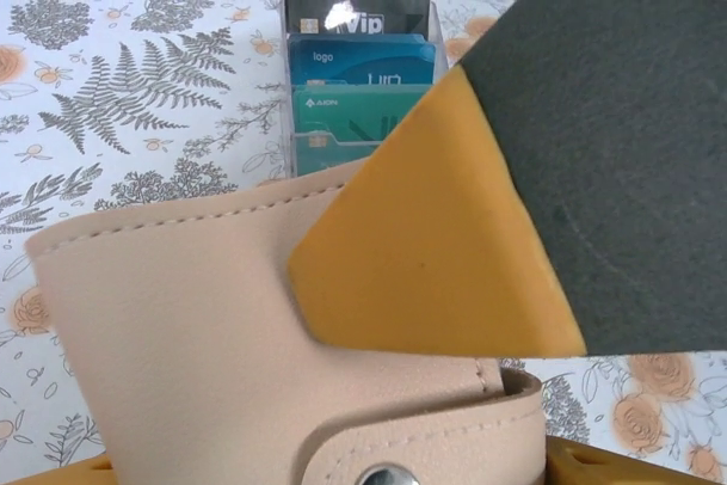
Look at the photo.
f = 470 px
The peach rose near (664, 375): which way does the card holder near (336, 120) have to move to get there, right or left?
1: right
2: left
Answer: 1: right
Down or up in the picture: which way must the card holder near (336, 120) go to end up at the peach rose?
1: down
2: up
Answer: 1: down
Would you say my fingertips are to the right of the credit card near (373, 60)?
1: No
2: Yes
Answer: 1: No
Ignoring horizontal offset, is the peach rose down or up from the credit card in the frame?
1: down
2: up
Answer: 1: down
